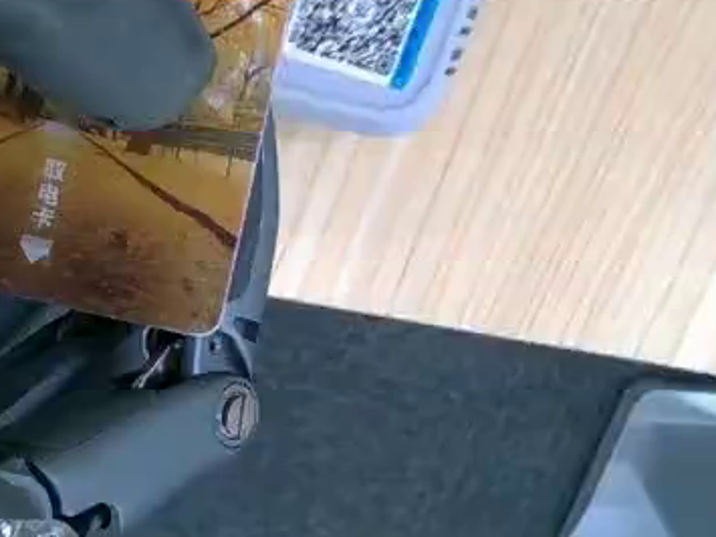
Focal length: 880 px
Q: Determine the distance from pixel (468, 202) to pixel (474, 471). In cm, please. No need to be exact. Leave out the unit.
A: 123
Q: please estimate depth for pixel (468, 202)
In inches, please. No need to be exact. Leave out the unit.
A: 9
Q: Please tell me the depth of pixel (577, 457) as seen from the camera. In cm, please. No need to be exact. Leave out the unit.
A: 146
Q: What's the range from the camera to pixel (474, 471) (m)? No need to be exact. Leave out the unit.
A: 1.40
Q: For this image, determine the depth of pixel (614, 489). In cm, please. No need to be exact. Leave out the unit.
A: 147
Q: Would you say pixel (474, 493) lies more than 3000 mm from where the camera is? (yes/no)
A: No.
